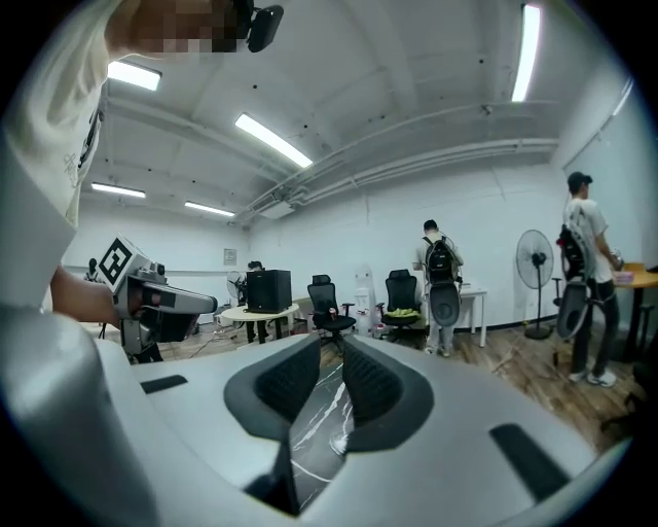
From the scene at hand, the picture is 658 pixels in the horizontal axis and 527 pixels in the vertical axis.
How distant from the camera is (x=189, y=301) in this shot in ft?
0.51

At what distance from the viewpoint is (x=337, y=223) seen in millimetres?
3284

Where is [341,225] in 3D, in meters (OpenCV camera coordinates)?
(0.235, -0.738, 3.220)

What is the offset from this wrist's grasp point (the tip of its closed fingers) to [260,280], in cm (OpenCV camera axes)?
(-78.5, 16.8, 155.4)

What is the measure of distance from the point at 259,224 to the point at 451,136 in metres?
5.55

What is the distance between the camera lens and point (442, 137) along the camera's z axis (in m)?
1.97

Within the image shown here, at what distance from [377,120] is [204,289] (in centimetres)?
599.9

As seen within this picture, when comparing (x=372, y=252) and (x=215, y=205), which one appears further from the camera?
(x=215, y=205)

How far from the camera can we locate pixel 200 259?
3852 mm

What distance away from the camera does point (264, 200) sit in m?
3.47

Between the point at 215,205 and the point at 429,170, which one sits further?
the point at 215,205

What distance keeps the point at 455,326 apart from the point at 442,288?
4.094 feet

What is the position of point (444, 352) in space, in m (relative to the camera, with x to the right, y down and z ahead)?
(1.380, 1.111, 1.470)

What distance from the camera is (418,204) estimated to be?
2418 mm

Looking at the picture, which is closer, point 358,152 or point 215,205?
point 358,152

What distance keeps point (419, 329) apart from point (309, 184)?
380.4cm

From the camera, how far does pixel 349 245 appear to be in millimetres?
3099

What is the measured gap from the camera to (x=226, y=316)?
1.50m

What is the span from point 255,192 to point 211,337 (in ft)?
11.75

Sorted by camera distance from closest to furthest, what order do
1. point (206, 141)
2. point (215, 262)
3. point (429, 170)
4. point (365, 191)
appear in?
point (206, 141) → point (429, 170) → point (365, 191) → point (215, 262)

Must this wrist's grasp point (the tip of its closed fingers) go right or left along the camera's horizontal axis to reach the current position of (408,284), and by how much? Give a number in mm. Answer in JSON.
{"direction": "right", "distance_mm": 1247}

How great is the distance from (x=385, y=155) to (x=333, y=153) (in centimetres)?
117.6

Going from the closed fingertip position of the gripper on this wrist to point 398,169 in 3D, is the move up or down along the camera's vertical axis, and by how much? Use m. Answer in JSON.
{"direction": "up", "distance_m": 1.521}

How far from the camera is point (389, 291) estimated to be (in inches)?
96.93

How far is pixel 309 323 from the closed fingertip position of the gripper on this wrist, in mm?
2712

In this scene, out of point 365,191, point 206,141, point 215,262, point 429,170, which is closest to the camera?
point 206,141

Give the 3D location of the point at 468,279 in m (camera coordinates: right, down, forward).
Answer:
(2.119, 0.286, 1.924)
